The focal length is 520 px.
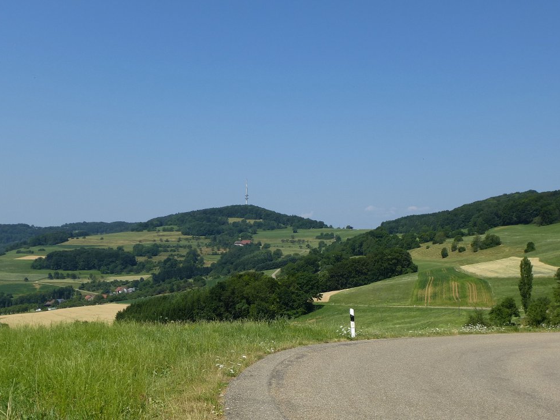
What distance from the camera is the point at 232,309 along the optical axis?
70.6 meters

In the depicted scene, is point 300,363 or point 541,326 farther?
point 541,326

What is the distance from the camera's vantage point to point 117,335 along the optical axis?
11757mm

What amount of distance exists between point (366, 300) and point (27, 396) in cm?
7365

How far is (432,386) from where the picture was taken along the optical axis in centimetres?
741

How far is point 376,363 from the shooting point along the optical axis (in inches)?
366

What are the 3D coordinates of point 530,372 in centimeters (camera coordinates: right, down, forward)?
(408, 266, 838)

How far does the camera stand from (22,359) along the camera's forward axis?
27.5ft

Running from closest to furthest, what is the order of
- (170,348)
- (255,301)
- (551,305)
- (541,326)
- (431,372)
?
(431,372) → (170,348) → (541,326) → (551,305) → (255,301)

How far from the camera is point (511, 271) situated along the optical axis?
78515 millimetres

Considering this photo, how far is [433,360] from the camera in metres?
9.66

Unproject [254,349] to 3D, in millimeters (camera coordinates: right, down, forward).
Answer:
(-530, 2907, 10770)

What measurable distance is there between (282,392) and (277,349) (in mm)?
4109

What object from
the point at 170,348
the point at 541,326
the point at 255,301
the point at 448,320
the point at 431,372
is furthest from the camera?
the point at 255,301

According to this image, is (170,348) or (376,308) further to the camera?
(376,308)

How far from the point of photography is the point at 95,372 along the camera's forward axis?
6.94 meters

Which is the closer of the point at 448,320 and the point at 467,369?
the point at 467,369

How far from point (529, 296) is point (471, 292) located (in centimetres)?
2172

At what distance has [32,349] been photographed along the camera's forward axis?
376 inches

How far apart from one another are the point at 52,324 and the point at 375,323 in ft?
148

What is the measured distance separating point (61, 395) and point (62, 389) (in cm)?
11

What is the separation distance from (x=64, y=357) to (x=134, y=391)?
6.56 ft

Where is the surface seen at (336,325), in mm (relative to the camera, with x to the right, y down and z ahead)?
(1801, 3716, 16562)
